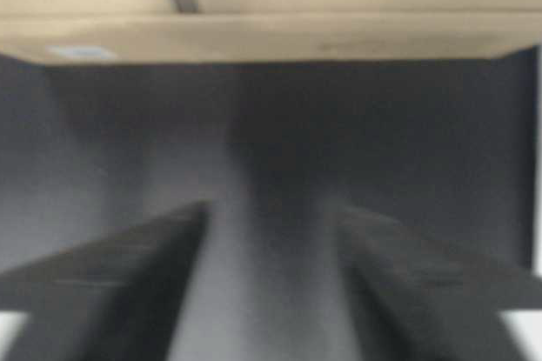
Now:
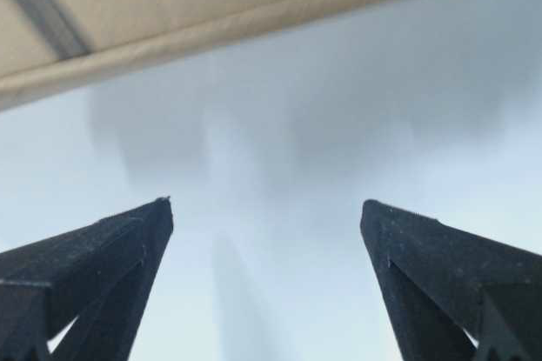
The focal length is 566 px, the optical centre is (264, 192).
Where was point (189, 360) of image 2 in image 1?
out of view
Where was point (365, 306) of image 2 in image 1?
out of view
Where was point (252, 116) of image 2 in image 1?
out of view
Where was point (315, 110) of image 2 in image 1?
out of view
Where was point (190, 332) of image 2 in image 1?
out of view
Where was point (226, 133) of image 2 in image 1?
out of view
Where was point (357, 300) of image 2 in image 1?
out of view
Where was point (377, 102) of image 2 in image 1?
out of view
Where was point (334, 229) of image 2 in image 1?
out of view
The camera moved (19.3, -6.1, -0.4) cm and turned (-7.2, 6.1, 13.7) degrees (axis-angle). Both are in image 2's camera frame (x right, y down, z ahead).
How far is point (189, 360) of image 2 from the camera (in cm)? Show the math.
Match in image 1: out of view, so can't triangulate
Depth by eye ≈ 28.8 cm
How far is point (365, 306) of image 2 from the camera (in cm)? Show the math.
Match in image 1: out of view, so can't triangulate
Depth by eye ≈ 29.2 cm
